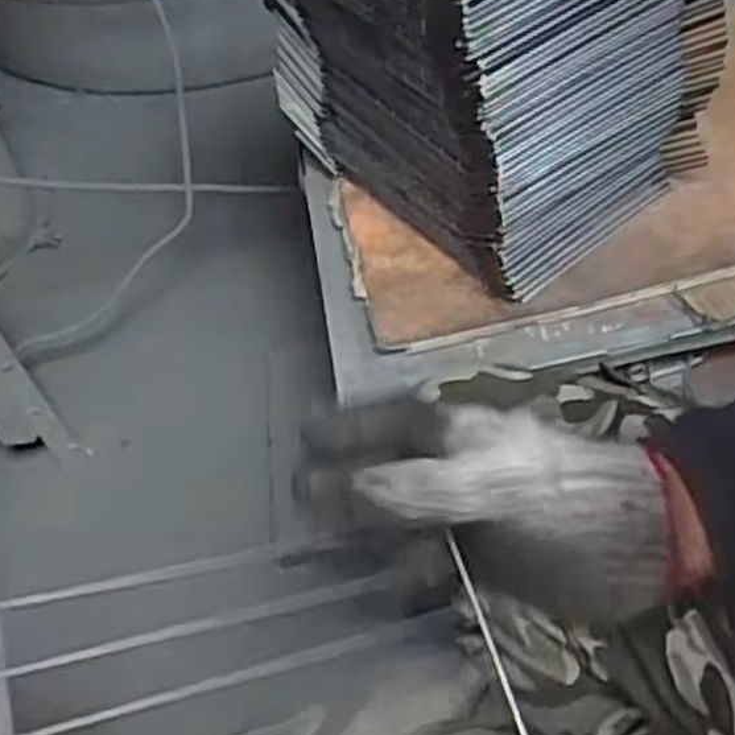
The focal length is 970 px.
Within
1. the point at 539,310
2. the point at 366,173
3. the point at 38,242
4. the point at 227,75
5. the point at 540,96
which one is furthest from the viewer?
the point at 227,75

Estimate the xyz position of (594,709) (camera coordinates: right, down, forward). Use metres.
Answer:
(0.157, 0.233, 0.692)

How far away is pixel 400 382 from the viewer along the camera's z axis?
73.1 cm

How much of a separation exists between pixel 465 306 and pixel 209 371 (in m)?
0.675

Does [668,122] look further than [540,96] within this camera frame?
Yes

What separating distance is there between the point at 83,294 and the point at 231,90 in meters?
0.455

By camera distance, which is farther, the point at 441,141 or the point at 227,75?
the point at 227,75

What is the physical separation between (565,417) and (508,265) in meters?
0.151

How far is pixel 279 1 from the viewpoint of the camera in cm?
72.9

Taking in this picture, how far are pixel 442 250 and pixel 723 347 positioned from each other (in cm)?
23.5

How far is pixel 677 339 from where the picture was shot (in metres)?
0.721

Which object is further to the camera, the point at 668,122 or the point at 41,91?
the point at 41,91

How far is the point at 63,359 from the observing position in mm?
1310

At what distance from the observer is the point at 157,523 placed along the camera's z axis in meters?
1.331

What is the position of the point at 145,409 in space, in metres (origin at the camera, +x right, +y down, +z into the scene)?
(-0.291, 0.052, 1.329)

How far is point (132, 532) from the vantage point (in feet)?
4.325

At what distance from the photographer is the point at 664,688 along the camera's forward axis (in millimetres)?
581

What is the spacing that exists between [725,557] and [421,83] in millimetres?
363

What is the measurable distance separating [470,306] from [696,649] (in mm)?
292

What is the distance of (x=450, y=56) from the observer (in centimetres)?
55.0

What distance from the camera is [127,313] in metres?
1.391

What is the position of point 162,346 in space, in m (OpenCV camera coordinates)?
(-0.277, -0.032, 1.357)

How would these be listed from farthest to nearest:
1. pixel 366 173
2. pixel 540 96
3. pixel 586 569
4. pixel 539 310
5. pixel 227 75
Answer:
pixel 227 75, pixel 366 173, pixel 539 310, pixel 540 96, pixel 586 569
